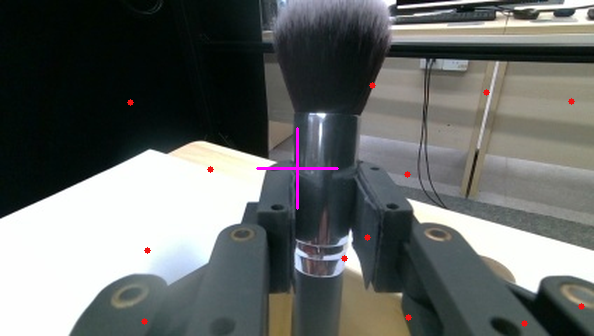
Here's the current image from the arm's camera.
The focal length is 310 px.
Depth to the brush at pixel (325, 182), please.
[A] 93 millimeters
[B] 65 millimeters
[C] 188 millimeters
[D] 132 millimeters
[A]
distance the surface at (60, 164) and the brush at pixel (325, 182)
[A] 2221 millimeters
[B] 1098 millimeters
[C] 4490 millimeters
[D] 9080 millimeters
[B]
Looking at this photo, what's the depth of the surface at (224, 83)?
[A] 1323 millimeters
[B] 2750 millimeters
[A]
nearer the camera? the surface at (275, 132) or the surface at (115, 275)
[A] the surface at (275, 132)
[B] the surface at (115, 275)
[B]
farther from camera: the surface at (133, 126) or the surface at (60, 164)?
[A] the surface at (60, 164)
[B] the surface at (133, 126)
[B]
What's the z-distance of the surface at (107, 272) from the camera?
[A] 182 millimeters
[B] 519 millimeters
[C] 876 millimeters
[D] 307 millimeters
[D]
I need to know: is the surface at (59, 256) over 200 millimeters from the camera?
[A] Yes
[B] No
[A]
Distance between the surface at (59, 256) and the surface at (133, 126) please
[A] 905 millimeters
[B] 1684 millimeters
[A]
